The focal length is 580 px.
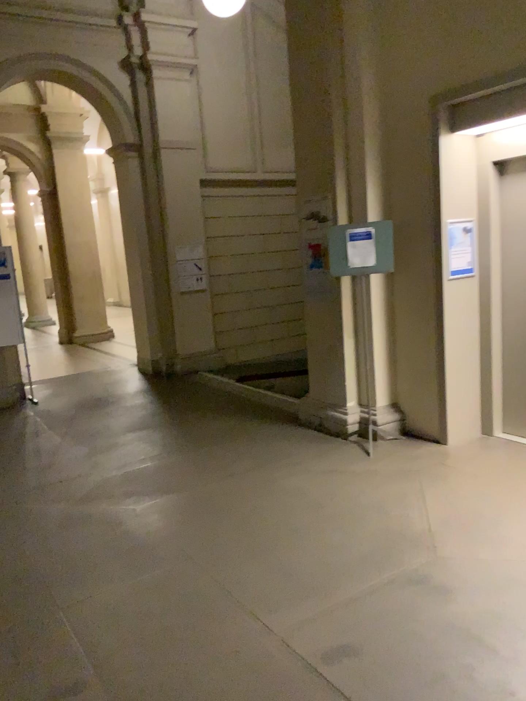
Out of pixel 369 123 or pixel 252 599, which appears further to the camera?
pixel 369 123

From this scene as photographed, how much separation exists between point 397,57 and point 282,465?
3.29 m

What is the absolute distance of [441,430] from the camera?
471cm

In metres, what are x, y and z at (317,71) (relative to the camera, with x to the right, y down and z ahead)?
(0.46, -2.21, 4.73)

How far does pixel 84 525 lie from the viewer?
370 centimetres

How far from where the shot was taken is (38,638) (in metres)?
2.63

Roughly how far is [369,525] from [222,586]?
98 cm

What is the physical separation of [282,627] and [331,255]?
3.09 meters

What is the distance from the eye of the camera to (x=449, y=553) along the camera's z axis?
120 inches

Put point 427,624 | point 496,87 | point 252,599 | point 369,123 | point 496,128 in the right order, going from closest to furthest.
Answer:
1. point 427,624
2. point 252,599
3. point 496,87
4. point 496,128
5. point 369,123

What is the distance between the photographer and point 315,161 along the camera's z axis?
16.3ft

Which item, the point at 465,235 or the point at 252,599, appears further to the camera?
the point at 465,235

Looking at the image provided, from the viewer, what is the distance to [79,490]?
168 inches

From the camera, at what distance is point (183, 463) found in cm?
471

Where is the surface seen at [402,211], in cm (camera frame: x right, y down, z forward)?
(115, -108, 474)

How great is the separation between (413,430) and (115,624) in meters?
3.06

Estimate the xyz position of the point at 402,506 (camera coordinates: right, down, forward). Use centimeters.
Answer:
(88, 102, 363)

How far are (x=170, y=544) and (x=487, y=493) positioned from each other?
202 centimetres

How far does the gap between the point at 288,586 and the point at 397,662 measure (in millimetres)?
707

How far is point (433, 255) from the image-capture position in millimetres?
4523

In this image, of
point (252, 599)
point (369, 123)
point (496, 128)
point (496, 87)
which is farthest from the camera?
point (369, 123)

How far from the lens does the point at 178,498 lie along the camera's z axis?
4023 millimetres

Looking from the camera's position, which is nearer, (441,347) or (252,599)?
(252,599)
